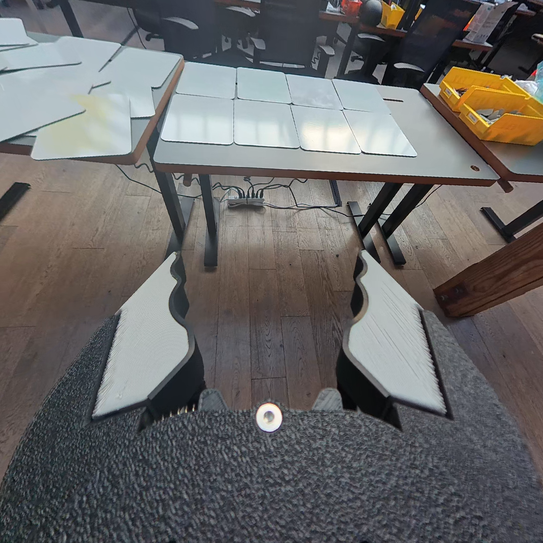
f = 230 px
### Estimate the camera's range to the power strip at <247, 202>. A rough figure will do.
160 cm

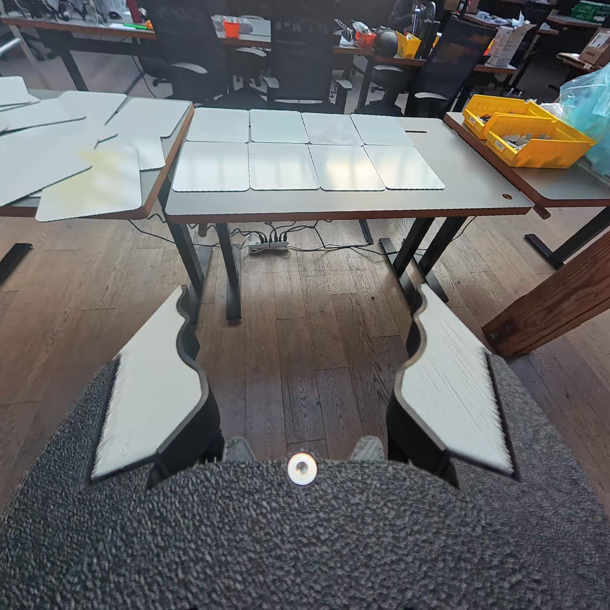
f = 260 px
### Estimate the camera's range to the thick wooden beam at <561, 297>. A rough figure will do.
106 cm

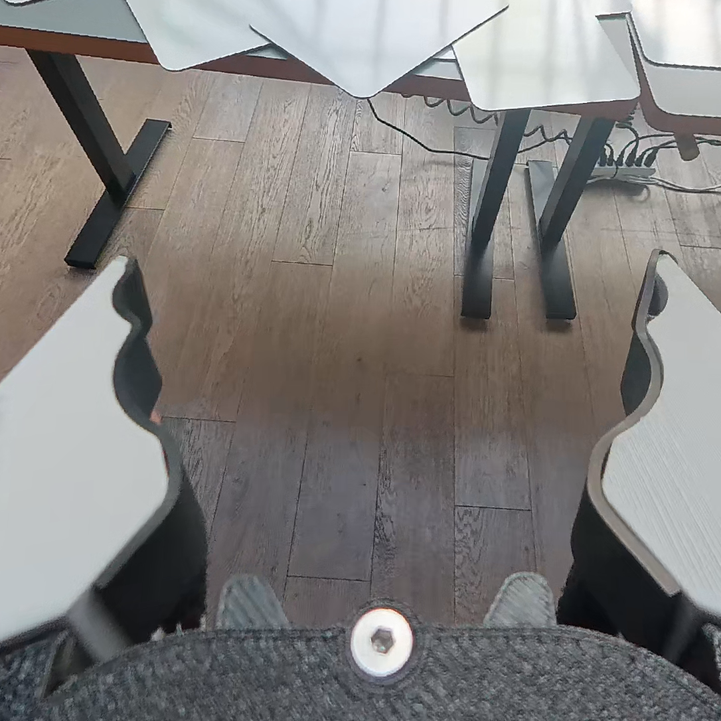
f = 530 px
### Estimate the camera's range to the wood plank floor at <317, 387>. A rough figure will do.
129 cm

